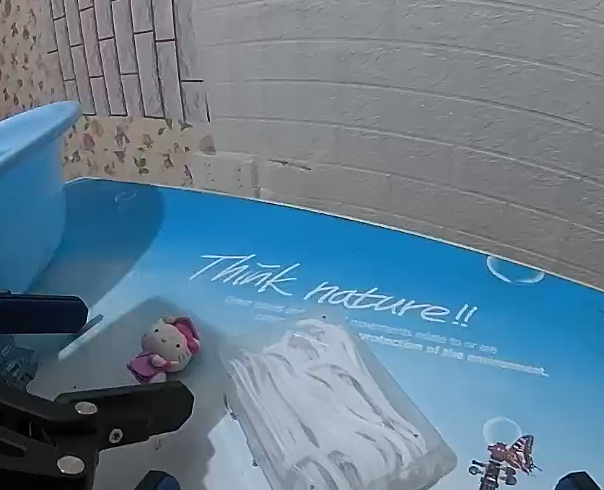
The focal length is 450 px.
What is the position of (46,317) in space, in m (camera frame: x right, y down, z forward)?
(-0.130, 0.029, 0.195)

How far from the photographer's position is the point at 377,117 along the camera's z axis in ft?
2.268

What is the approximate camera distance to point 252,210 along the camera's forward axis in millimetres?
308

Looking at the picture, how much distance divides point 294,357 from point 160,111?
941mm

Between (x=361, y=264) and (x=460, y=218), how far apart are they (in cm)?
50.9

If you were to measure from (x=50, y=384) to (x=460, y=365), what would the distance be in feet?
0.643

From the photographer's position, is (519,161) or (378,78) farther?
(378,78)

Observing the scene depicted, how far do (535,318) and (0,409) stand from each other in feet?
0.743

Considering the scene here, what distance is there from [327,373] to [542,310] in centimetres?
12.5

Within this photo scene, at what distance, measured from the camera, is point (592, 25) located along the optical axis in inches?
17.00

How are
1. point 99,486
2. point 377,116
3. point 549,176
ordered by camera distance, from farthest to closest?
point 377,116 → point 549,176 → point 99,486

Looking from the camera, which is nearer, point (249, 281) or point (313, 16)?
point (249, 281)

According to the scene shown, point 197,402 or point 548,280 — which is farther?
point 548,280

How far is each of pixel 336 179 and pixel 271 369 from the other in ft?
2.189

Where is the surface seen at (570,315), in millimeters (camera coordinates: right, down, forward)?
(138, 32, 196)

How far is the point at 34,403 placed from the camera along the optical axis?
0.105 metres

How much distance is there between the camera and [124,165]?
1.157 metres

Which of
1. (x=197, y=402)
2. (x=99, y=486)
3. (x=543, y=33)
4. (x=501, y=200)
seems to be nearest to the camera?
(x=99, y=486)

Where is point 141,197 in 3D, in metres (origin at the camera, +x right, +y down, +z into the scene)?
(-0.134, -0.045, 0.354)

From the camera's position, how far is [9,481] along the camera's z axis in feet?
0.253

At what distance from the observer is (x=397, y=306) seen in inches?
8.33

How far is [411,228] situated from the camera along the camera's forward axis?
762 mm

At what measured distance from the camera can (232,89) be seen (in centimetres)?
82.1
